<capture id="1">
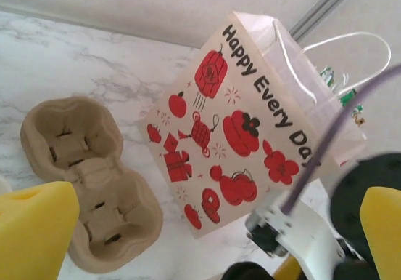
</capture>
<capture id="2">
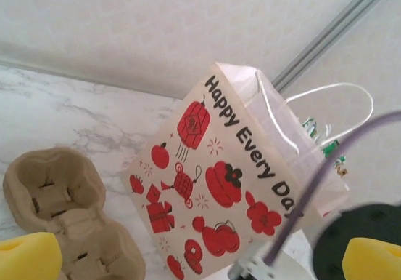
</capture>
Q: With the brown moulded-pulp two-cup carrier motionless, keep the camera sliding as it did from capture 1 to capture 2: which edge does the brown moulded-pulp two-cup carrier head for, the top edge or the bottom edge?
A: the bottom edge
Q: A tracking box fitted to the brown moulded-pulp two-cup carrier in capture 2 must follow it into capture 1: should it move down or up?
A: up
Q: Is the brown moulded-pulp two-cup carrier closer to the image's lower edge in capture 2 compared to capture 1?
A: yes
